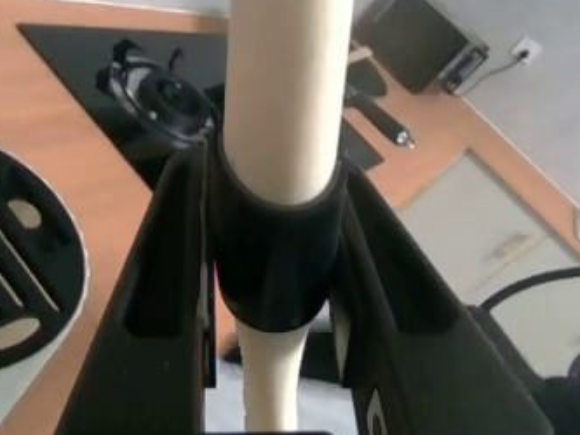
Q1. Distance of pixel 13,56 from the lens, in m? Number only.
A1. 0.68

Q2. Distance of pixel 110,75 from the lens, in m? Number only.
A2. 0.75

Q3. Distance of pixel 532,159 from the lens, in m? Number only.
A3. 1.99

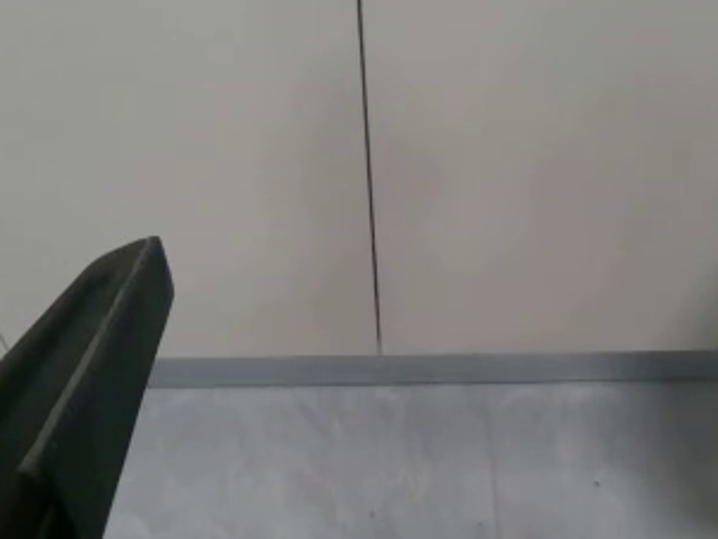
Q4. Distance of pixel 223,480 from the lens, in m? Number only.
A4. 0.88

Q5. Distance of pixel 56,84 from the lens, in m? Number only.
A5. 0.64

Q6. Distance of pixel 280,485 from the lens, in m? Number only.
A6. 0.87

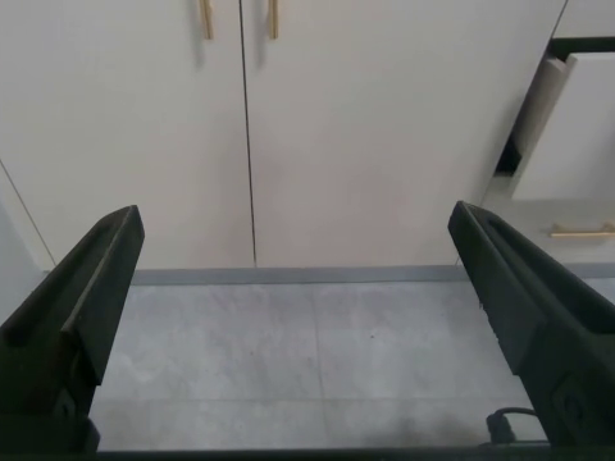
Q7. Distance of pixel 502,36 from the lens, in m? Number only.
A7. 0.57

Q8. Distance of pixel 578,129 from the lens, in m? Number only.
A8. 0.66

Q9. Distance of pixel 182,97 from the lens, in m? Number only.
A9. 0.58

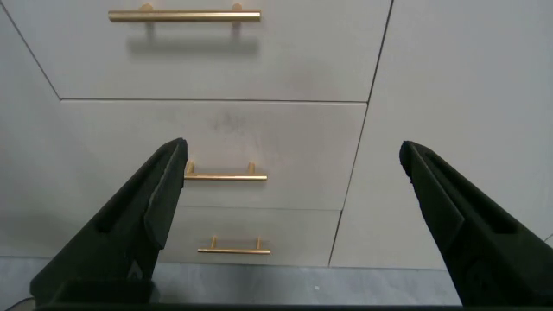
Q10. Distance of pixel 420,248 from the lens, in m? Number only.
A10. 0.63

Q11. Distance of pixel 333,38 from the lens, in m? Number only.
A11. 0.30

Q12. Distance of pixel 468,161 from the lens, in m? Number only.
A12. 0.44

